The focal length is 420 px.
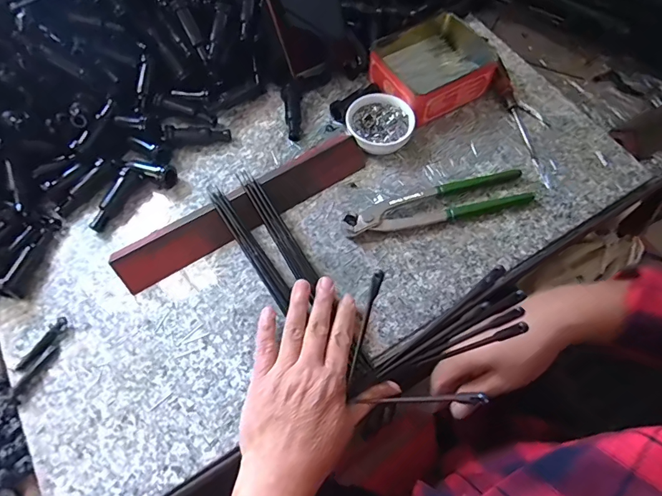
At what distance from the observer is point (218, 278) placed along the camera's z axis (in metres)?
0.403

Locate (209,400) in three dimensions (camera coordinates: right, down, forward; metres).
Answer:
(-0.098, 0.126, 0.352)

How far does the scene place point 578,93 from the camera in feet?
1.776

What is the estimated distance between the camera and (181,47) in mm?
476

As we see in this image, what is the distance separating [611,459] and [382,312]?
0.651 feet

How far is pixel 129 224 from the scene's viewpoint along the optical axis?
436mm

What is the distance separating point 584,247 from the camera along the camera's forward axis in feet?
2.656

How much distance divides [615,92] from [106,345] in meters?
0.664

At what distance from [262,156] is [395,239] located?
0.175m

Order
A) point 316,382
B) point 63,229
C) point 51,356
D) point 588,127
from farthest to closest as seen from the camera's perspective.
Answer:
1. point 588,127
2. point 63,229
3. point 51,356
4. point 316,382

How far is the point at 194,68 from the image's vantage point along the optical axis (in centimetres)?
48.0

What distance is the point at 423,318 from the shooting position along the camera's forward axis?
38.0cm

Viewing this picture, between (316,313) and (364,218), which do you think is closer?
(316,313)

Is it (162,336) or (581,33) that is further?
(581,33)

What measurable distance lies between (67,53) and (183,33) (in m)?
0.117

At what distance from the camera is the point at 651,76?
0.538 meters

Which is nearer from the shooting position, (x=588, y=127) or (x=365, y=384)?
(x=365, y=384)

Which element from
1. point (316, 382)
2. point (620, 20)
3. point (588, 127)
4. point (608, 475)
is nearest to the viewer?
point (608, 475)

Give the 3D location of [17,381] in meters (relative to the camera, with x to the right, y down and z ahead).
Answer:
(-0.256, 0.110, 0.363)

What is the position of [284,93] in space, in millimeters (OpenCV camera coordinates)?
(-52, -177, 488)

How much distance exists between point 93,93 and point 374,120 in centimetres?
30.1

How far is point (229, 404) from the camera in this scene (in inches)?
13.82

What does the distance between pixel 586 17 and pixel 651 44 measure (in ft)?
0.298
